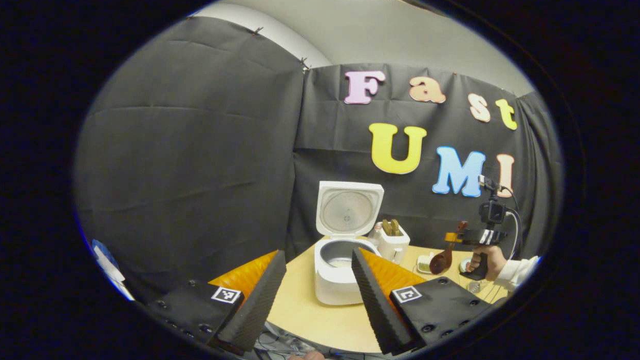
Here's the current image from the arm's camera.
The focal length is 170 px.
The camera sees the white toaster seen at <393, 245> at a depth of 61.7cm.
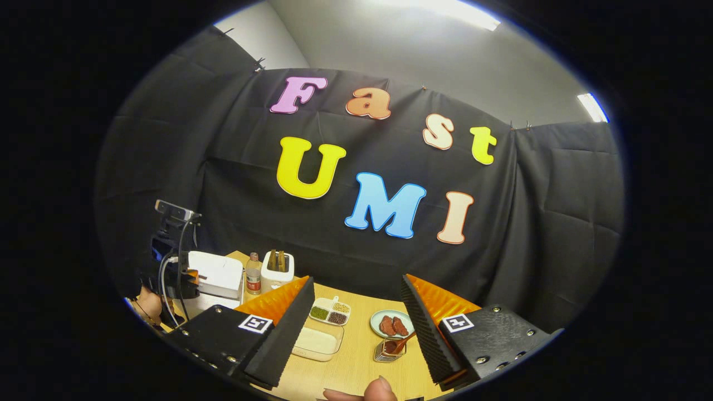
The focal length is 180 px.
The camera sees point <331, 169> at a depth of 81.0cm.
